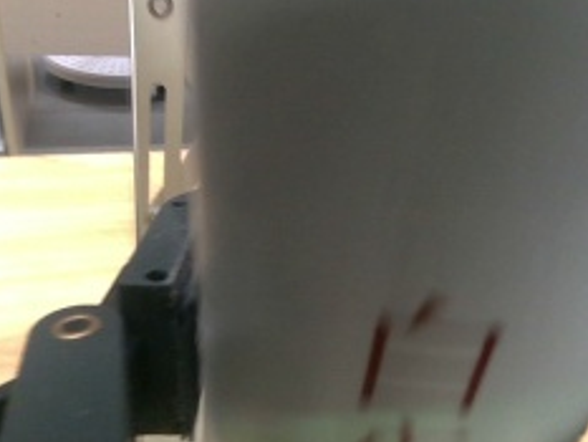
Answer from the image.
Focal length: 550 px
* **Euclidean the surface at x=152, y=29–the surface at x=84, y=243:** 15.1 centimeters
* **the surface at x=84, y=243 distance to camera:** 31.1 centimeters
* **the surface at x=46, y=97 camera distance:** 173.3 centimeters
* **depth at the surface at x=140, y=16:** 20.5 centimeters
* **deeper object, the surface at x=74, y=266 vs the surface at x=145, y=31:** the surface at x=74, y=266
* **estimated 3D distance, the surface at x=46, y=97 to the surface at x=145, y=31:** 173.1 centimeters
